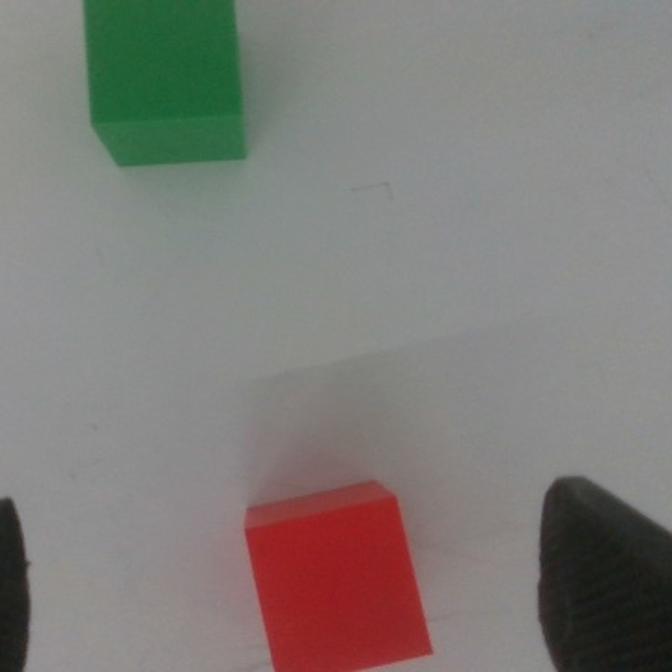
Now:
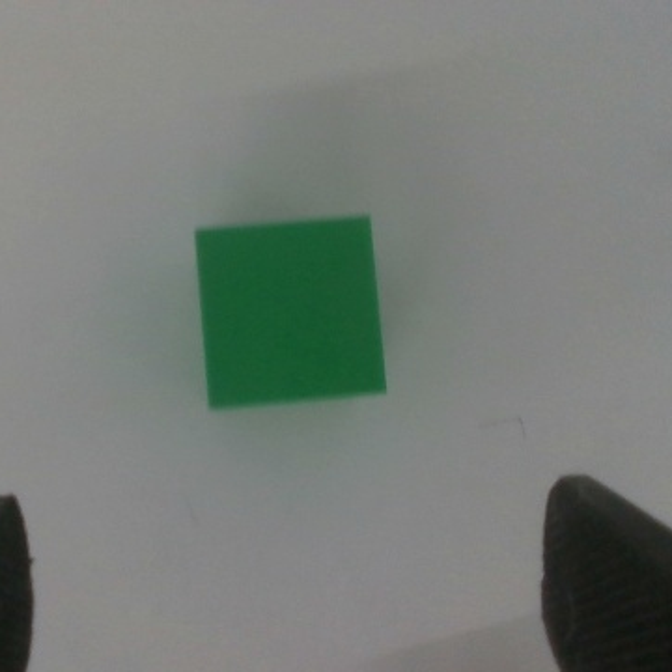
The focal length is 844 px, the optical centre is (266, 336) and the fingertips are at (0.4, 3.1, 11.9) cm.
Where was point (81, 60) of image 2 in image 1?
out of view
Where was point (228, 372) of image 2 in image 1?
[106, 90]
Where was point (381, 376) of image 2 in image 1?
[240, 110]
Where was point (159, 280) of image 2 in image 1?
[52, 43]
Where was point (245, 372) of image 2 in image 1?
[121, 92]
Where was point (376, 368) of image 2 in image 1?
[234, 100]
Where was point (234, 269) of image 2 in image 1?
[112, 17]
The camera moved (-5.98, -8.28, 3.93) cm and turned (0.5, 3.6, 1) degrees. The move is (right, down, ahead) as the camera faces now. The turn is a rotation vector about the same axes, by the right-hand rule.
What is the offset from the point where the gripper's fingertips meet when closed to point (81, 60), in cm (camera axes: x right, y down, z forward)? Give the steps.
In image 1: out of view, so can't triangulate
Depth by eye ~ 28.3 cm
Right of the camera = (x - centre x) * depth / focal length = (81 - 266) * 28.3 / 844 = -6.2 cm
Down from the camera = (y - centre y) * depth / focal length = (60 - 336) * 28.3 / 844 = -9.3 cm
From the fingertips = (right, down, depth) - fingertips = (-6.2, -9.3, 28.3) - (0.4, 3.1, 11.9) = (-6.6, -12.4, 16.4) cm
Would the fingertips close on that exact spot? no
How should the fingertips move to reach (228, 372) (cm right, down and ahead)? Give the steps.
In image 1: (106, 90)
Lens distortion: small
Corrected for the turn = (106, 90) rotated by (-0.5, -3.6, -1) degrees = (47, 98)
Shift in y = 98 - 372 = -274 px
Pixels from centre = 98 - 336 = -238 px
Depth = (focal length * move down - pixels from centre * move ahead) / shift = (844 * (-8.28) - (-238) * 3.93) / (-274) = (-6988.32 - (-935.34)) / (-274) = -6052.98 / (-274) = 22.1 cm
Right of the camera = (x - centre x) * depth / focal length = (228 - 266) * 22.1 / 844 = -1.0 cm
Down from the camera = (y - centre y) * depth / focal length = (372 - 336) * 22.1 / 844 = 0.9 cm
From the fingertips = (right, down, depth) - fingertips = (-1.0, 0.9, 22.1) - (0.4, 3.1, 11.9) = (-1.4, -2.2, 10.2) cm
Would the fingertips close on that exact spot? no
